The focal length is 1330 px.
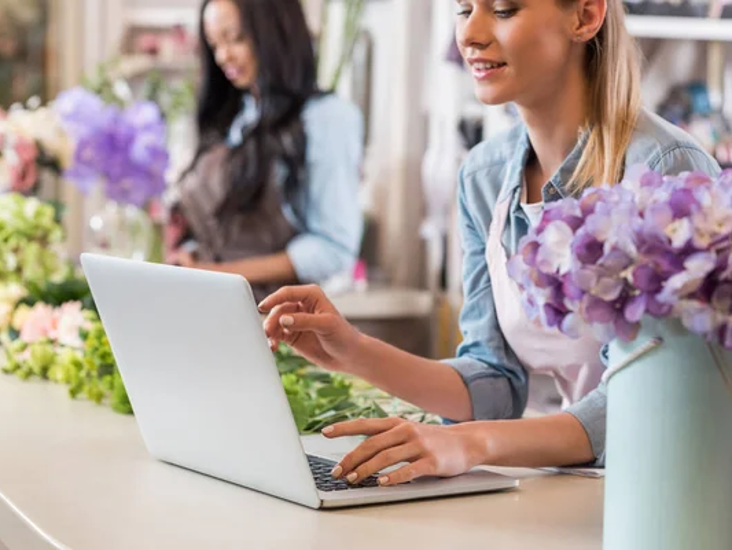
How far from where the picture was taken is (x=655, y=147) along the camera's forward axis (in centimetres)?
153

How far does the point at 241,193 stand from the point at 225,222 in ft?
0.34

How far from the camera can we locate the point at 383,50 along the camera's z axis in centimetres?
470

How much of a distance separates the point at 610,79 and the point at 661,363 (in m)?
0.70

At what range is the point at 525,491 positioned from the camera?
1.35 meters

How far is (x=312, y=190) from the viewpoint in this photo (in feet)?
11.0

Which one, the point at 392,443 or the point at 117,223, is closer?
the point at 392,443

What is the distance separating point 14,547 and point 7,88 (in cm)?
373

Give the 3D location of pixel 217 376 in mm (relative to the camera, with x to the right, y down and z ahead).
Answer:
(-140, 95, 1259)

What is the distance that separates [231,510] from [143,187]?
1736 millimetres

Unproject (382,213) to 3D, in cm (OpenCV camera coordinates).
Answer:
(6, -21, 466)

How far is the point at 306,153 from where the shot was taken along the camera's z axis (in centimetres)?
333

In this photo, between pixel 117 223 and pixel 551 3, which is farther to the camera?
pixel 117 223

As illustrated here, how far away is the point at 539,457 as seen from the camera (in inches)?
56.2

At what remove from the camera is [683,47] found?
408 cm

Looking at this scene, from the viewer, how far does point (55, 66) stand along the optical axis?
475 cm

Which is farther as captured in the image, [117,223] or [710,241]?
[117,223]

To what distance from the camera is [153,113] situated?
283 centimetres

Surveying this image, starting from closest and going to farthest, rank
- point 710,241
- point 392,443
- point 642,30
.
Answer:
point 710,241
point 392,443
point 642,30

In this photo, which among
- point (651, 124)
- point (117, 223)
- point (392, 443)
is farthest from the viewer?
point (117, 223)

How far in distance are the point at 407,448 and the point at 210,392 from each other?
0.65 feet

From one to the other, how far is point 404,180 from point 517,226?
278 cm

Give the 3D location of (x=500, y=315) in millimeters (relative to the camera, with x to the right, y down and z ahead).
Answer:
(175, 53, 1735)
